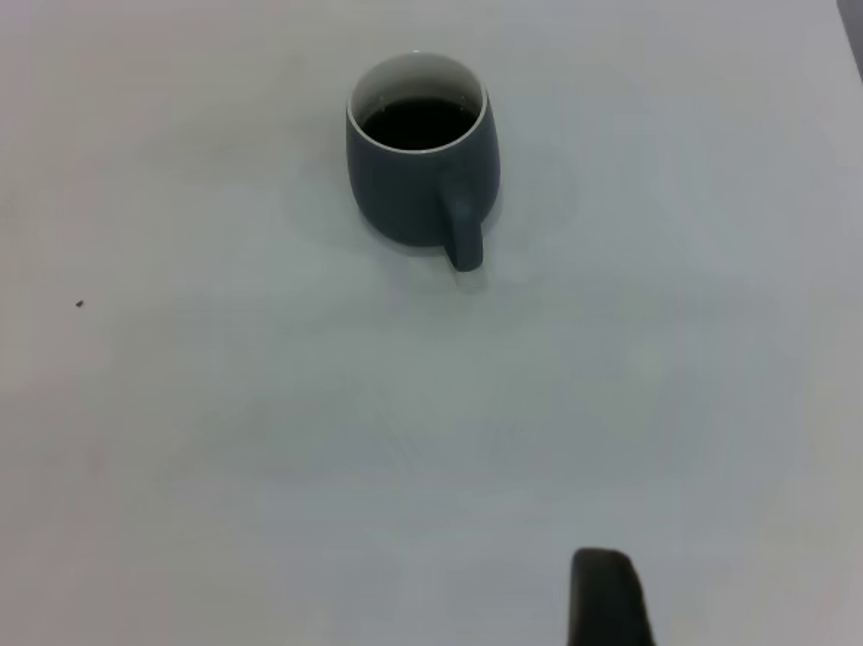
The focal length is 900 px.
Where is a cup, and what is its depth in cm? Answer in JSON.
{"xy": [428, 193], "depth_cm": 53.5}
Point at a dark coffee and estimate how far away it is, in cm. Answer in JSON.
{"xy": [412, 125], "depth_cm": 58.5}
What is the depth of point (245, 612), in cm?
47.3
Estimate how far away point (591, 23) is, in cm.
68.9
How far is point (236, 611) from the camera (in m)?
0.47
